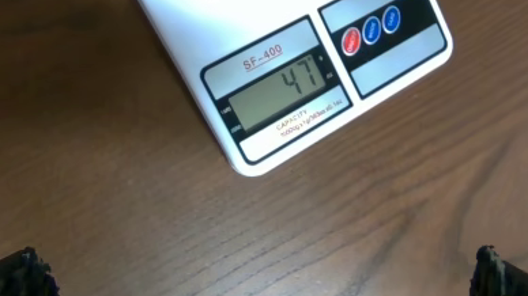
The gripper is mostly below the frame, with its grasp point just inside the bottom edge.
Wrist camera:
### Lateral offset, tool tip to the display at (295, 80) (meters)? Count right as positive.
+0.017

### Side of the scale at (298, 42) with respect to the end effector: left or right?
right

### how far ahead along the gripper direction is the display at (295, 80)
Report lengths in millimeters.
147

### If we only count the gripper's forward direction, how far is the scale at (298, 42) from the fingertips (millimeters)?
157

